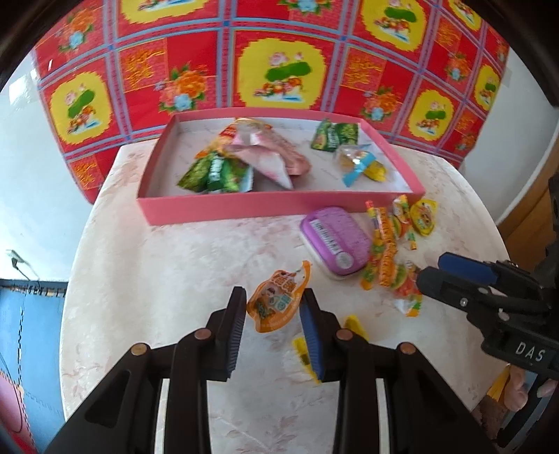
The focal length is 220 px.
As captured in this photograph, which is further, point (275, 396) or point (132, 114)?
point (132, 114)

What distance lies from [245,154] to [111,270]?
14.3 centimetres

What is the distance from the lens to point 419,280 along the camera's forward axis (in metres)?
0.11

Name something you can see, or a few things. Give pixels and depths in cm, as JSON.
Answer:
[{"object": "pink box", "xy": [280, 210], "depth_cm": 17.6}, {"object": "orange jelly packet", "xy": [276, 300], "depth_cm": 11.0}]

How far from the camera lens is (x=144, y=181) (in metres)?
0.15

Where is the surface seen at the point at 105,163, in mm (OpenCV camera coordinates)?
(-270, -121, 256)

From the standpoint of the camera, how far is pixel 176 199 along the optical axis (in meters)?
0.14

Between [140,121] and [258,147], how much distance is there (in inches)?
8.27

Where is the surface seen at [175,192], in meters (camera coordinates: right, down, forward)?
(-0.091, -0.043, 0.188)

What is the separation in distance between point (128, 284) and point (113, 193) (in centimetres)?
11.4

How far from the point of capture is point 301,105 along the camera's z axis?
261 millimetres

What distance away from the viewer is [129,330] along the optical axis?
0.370 feet

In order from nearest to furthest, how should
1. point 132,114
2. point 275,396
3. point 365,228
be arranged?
1. point 275,396
2. point 365,228
3. point 132,114

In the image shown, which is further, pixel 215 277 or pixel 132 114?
pixel 132 114

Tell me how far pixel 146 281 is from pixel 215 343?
9.3 centimetres

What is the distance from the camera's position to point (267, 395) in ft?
0.34

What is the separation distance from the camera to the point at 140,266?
14.2 cm

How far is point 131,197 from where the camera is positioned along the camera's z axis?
0.591 ft
